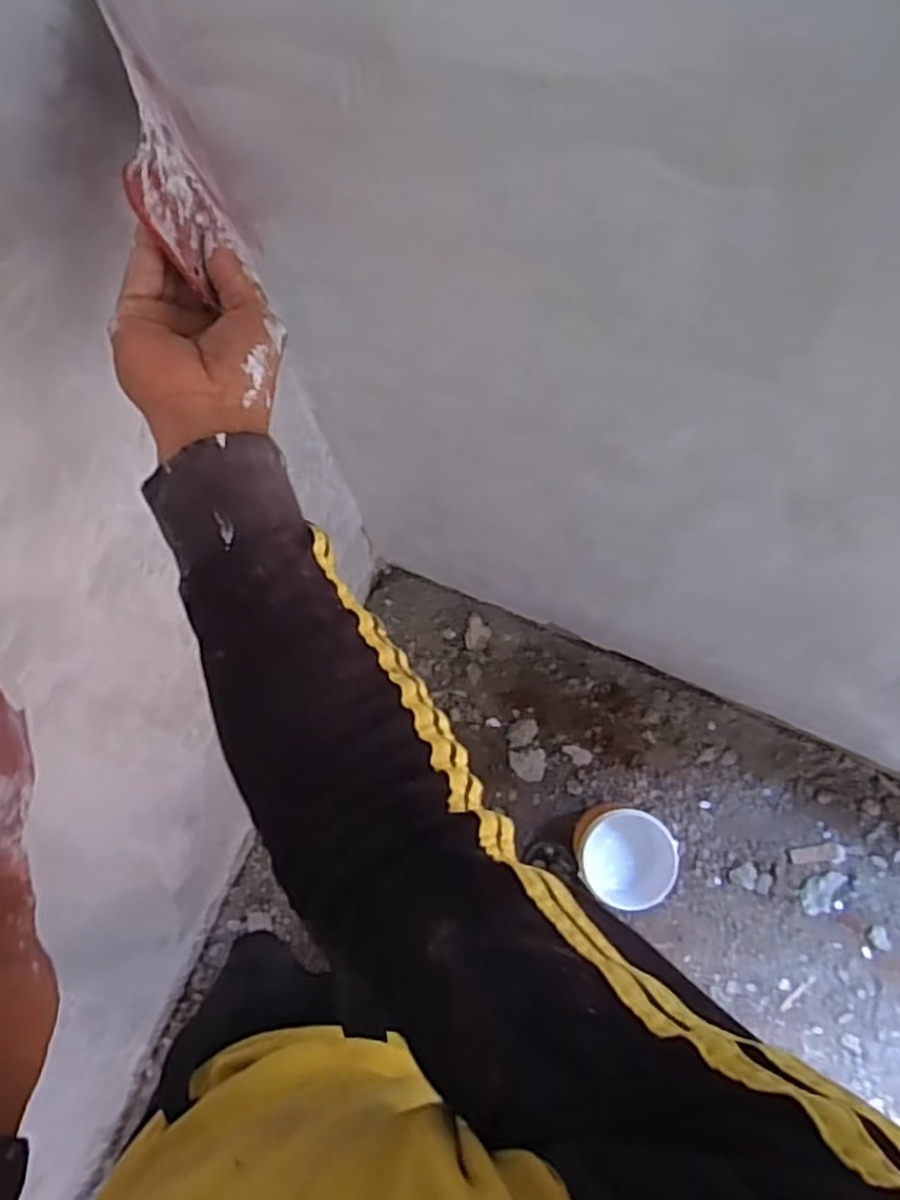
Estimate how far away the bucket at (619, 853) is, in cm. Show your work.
Opposite edges: (573, 853), (679, 853)
Actual size: about 18.0 cm
Size in pixels = 679 - 573 = 106 px
Focal length: about 750 px
Depth = focal length * actual size / size in pixels = 750 * 18.0 / 106 = 127.4 cm
